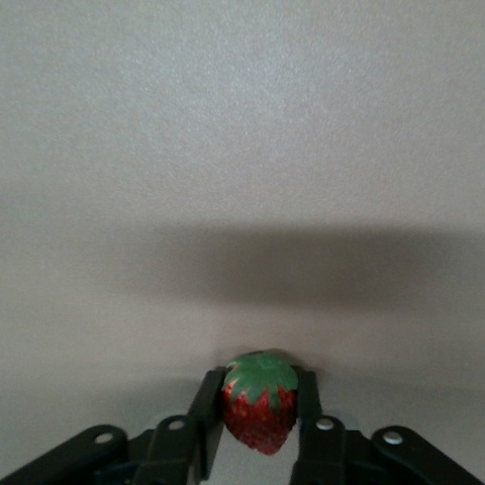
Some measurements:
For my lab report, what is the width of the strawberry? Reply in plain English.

Looks like 1.0 inches.

